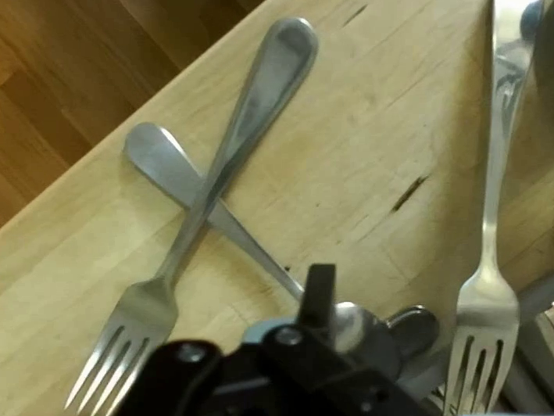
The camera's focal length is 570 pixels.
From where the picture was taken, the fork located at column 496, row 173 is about 25cm away.
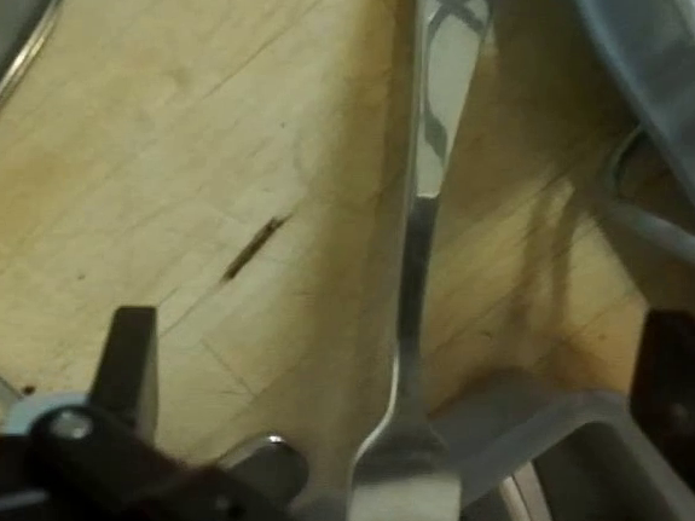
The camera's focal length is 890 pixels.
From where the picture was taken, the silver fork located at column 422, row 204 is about 22cm away.
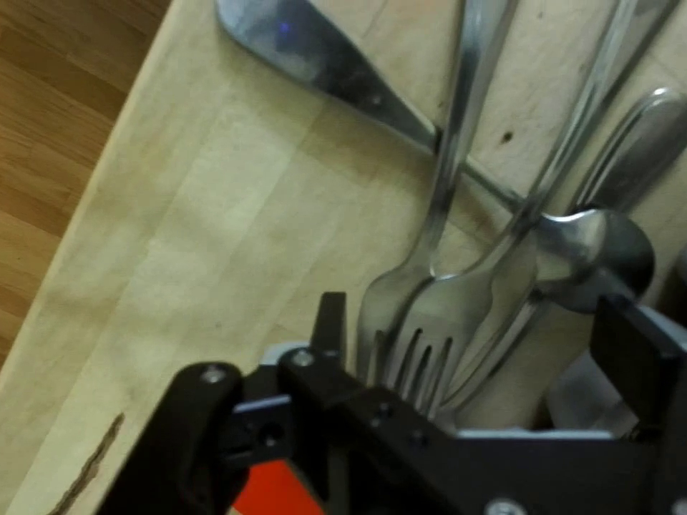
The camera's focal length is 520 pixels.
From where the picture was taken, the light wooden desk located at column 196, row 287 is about 17cm away.
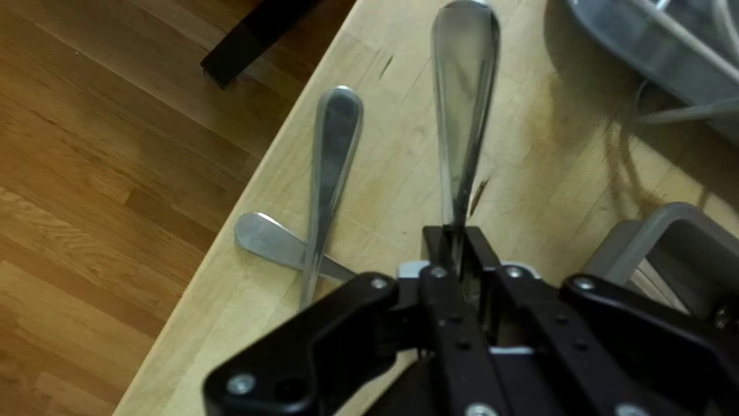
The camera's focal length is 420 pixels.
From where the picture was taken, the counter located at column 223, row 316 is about 22cm away.
